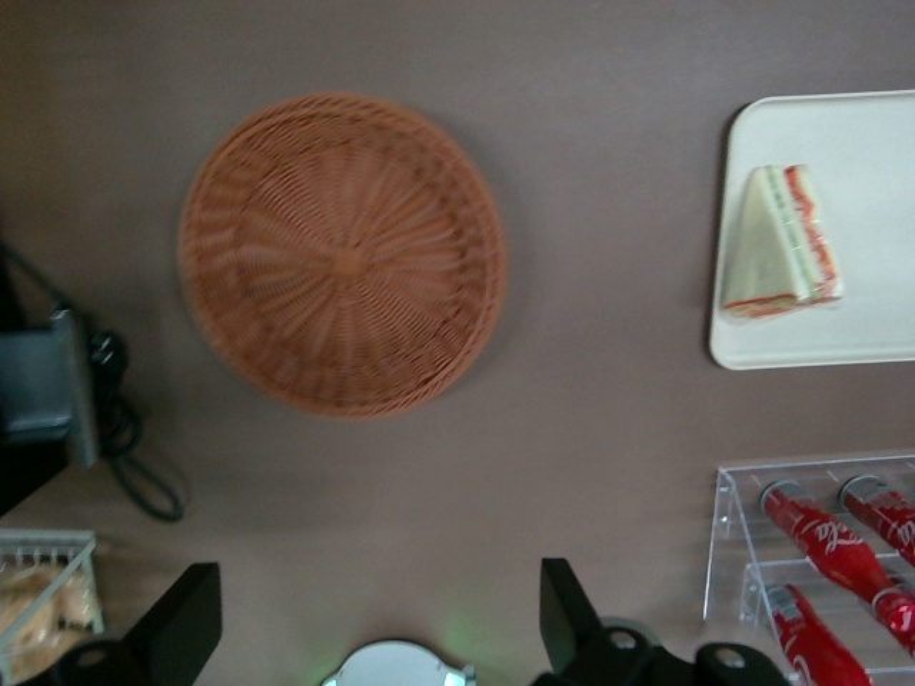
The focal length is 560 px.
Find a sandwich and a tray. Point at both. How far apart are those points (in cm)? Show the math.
Sandwich: pixel (779, 243), depth ≈ 49.1 cm
Tray: pixel (872, 143), depth ≈ 51.9 cm
Gap across the image ≈ 14.3 cm
Depth gap = 51.9 − 49.1 = 2.8 cm
Distance = √(gap across the image² + depth gap²) = √(14.3² + 2.8²) = 14.6 cm
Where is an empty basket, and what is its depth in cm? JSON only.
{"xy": [345, 256], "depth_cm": 53.7}
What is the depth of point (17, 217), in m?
0.530
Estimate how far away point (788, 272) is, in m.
0.480
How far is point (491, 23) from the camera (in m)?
0.483
